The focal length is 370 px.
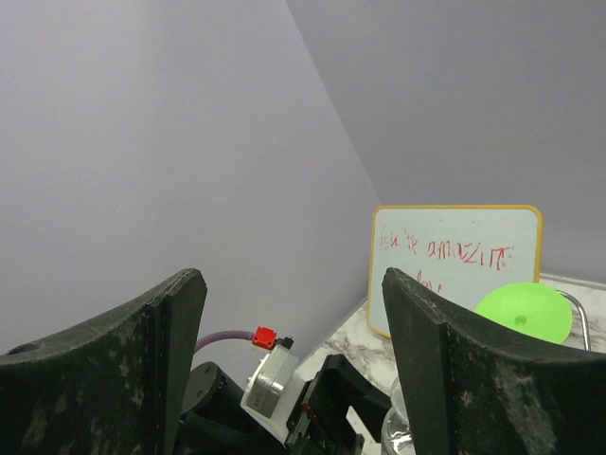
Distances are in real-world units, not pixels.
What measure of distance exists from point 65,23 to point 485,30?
66.7cm

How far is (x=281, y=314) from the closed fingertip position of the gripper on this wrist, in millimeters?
754

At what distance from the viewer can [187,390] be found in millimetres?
341

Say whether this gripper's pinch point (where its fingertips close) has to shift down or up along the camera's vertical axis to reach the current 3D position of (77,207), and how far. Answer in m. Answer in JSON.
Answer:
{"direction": "up", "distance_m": 0.059}

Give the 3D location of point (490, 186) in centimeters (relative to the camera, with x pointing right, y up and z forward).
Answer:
(36.7, 8.8, 73.6)

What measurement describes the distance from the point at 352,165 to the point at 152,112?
49.7 centimetres

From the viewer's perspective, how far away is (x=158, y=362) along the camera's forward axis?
0.339ft

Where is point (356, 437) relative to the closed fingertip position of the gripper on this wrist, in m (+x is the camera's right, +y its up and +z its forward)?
(0.055, -0.183, 0.210)

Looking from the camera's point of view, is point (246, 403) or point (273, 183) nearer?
point (246, 403)

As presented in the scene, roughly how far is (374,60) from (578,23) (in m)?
0.353

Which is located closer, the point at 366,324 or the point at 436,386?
the point at 436,386

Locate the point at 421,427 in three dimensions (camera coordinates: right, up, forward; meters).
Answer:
(0.032, -0.054, 0.100)

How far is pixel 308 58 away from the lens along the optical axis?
0.861m

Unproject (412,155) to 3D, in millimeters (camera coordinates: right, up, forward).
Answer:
(240, 168, 837)

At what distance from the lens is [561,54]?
51.7 cm

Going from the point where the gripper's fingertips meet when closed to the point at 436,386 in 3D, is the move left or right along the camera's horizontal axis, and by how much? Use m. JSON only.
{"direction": "right", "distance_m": 0.037}

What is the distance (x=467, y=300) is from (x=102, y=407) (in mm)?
665

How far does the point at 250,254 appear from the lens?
81.9cm

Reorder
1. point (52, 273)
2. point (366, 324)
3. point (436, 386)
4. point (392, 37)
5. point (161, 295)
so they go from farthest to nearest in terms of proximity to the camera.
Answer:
point (366, 324) → point (392, 37) → point (52, 273) → point (161, 295) → point (436, 386)

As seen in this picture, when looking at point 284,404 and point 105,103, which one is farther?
point 105,103

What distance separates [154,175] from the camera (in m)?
0.691

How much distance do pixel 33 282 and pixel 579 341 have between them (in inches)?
35.79

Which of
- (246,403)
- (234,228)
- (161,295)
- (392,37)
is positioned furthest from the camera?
(234,228)

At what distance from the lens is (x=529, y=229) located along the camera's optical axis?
1.870 ft

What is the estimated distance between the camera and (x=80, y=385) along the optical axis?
0.069 metres

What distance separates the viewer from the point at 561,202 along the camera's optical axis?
649mm
